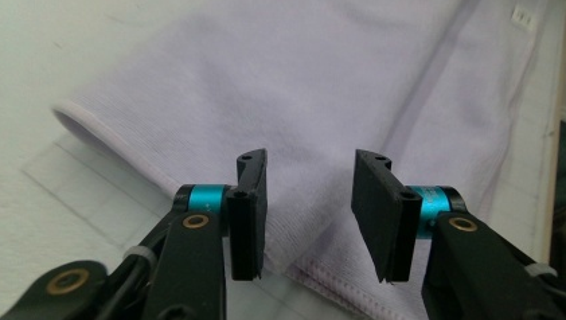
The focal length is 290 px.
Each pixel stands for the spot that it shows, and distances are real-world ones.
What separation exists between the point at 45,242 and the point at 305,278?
0.117m

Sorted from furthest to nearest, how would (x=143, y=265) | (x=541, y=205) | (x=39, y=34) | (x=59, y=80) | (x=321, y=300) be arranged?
(x=39, y=34), (x=59, y=80), (x=541, y=205), (x=321, y=300), (x=143, y=265)

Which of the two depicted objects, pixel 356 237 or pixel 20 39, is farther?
pixel 20 39

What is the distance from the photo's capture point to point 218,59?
0.182 m

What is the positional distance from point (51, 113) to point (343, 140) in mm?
167

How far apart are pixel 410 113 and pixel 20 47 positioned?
0.260 metres

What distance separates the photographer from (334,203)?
127 millimetres

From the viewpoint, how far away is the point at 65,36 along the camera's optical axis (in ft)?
0.663

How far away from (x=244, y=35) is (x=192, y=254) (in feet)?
0.567

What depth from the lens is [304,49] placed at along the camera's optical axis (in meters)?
0.196

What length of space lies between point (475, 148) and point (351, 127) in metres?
0.078

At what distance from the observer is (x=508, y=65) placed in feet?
0.713

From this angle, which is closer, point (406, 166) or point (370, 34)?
point (406, 166)

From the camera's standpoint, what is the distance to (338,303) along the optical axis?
0.407 ft

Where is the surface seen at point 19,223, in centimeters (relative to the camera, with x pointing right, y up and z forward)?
(-12.1, -2.9, 13.3)

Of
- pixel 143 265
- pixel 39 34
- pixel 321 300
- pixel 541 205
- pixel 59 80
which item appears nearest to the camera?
pixel 143 265

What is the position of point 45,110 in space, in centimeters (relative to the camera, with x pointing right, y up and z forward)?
(-13.8, 2.8, 16.7)

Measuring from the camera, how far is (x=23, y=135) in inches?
6.21

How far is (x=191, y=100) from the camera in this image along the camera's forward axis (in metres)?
0.163

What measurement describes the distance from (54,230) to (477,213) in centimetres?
20.7

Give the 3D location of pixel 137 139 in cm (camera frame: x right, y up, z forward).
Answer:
(-6.6, 0.9, 13.2)

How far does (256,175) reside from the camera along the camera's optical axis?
8.5 centimetres

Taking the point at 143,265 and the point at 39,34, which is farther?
the point at 39,34
